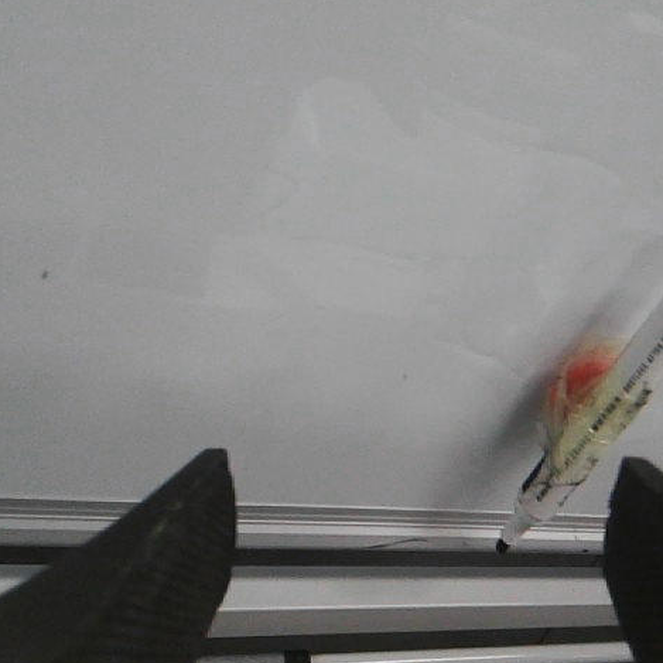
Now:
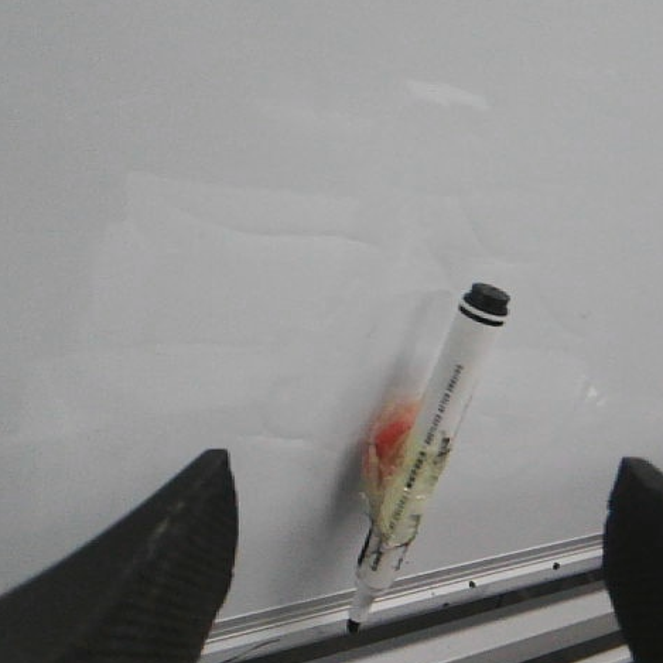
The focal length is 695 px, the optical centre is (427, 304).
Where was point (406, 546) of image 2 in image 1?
[576, 485]
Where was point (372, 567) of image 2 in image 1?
[537, 497]
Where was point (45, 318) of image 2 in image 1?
[303, 190]
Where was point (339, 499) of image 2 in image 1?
[514, 424]
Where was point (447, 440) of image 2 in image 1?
[648, 392]
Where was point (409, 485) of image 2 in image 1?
[595, 427]
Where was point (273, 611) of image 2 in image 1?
[429, 512]
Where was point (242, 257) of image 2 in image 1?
[489, 163]
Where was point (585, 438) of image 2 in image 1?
out of view
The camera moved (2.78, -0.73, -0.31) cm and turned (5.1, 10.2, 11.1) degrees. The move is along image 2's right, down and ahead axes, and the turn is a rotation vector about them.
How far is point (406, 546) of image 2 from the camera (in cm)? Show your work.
Match in image 1: (576, 485)
Lens distortion: small
With the camera's turn undone = (576, 485) rotated by (-5.1, -10.2, -11.1) degrees = (491, 526)
Shift in x = 491 - 406 = 85 px
Pixels from centre = 491 - 427 = 64 px
Depth = (focal length * move right - pixels from centre * move ahead) / shift = (695 * 2.78 - 64 * (-0.31)) / 85 = (1932.1 - (-19.84)) / 85 = 1951.94 / 85 = 23.0 cm
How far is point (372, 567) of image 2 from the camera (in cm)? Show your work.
Match in image 1: (537, 497)
Lens distortion: small
With the camera's turn undone = (537, 497) rotated by (-5.1, -10.2, -11.1) degrees = (456, 548)
Shift in x = 456 - 372 = 84 px
Pixels from centre = 456 - 427 = 29 px
Depth = (focal length * move right - pixels from centre * move ahead) / shift = (695 * 2.78 - 29 * (-0.31)) / 84 = (1932.1 - (-8.99)) / 84 = 1941.09 / 84 = 23.1 cm
